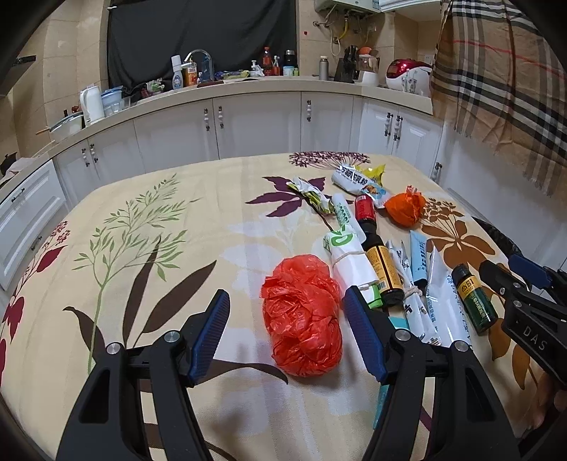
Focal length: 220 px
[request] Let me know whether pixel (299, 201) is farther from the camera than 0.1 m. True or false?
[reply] True.
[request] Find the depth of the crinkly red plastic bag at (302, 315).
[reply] 0.115 m.
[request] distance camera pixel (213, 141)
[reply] 0.981 m.
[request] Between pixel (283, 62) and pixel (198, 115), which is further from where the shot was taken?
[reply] Pixel (283, 62).
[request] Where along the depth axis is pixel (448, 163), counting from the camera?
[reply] 0.569 m.
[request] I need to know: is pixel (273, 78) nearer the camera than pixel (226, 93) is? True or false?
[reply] False.
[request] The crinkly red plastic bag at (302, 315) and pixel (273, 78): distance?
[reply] 1.637 m.
